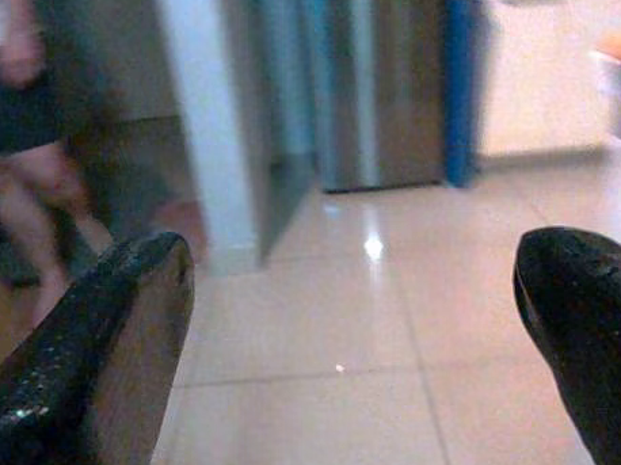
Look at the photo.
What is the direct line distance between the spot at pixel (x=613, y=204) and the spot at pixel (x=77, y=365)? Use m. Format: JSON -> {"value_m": 0.626}
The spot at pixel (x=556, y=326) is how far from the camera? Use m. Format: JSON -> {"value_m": 0.090}
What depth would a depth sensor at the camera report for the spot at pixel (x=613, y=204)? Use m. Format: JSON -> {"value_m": 0.581}
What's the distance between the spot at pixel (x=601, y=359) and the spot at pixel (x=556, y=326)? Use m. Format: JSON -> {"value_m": 0.011}
